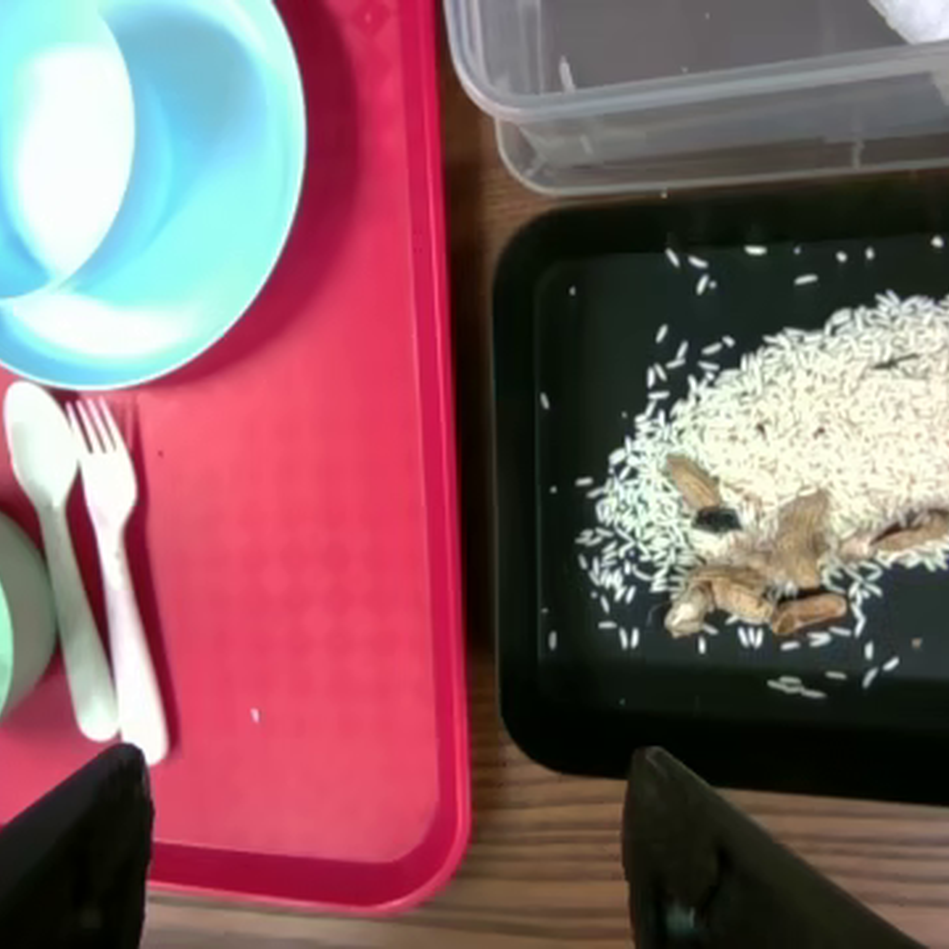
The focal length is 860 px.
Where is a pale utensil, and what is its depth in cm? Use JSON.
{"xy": [109, 470], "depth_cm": 36.0}
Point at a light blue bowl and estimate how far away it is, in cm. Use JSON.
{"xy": [104, 333], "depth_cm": 35.4}
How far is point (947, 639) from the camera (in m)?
0.283
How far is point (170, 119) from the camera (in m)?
0.328
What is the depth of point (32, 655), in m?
0.354
